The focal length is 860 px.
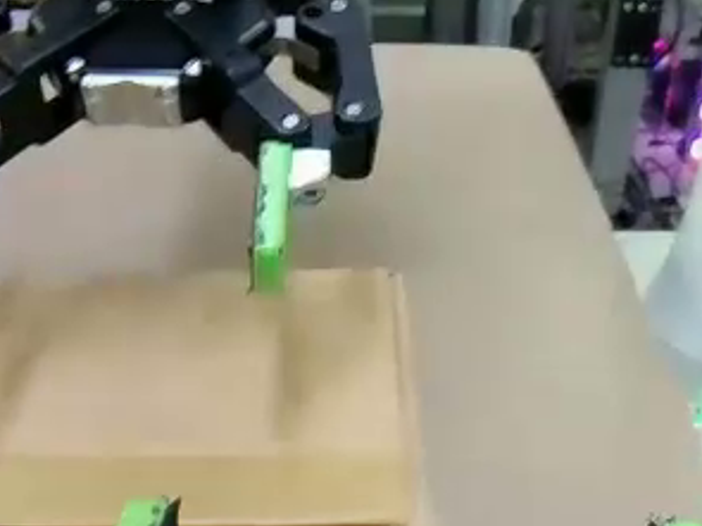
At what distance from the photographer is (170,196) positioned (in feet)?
1.874

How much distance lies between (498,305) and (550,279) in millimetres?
43

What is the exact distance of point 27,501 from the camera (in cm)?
24.0

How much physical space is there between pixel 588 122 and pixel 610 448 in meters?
1.561

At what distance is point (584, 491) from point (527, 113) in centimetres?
36.9

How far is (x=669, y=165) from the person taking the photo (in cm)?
203.0

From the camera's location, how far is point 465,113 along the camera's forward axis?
664 mm

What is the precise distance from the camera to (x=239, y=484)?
24.6cm

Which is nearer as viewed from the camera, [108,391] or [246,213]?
[108,391]

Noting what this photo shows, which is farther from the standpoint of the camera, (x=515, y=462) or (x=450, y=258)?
(x=450, y=258)

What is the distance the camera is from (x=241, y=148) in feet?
0.873

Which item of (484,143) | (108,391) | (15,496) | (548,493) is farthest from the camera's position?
(484,143)

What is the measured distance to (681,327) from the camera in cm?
63.0

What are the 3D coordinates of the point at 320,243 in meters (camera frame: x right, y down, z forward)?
(-0.019, -0.012, 0.526)

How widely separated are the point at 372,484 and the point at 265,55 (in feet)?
0.465

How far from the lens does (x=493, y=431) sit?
40.7 cm

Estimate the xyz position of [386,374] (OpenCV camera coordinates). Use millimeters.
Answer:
(12, 37, 282)

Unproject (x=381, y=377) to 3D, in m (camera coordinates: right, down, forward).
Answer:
(0.010, 0.037, 0.280)

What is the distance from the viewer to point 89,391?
275 mm

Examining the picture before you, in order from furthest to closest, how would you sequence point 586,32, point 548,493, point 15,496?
1. point 586,32
2. point 548,493
3. point 15,496

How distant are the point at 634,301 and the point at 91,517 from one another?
13.85 inches

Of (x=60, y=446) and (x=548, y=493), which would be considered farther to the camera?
(x=548, y=493)

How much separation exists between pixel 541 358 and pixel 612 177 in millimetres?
1548
